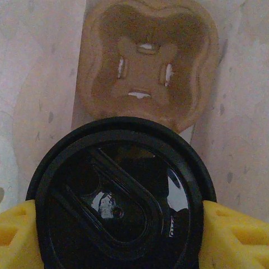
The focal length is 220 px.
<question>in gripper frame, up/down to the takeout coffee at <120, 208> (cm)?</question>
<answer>1.0 centimetres up</answer>
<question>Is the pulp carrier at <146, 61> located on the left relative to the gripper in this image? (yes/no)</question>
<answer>no</answer>
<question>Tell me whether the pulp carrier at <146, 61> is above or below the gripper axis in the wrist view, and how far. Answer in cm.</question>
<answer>4.2 centimetres up</answer>
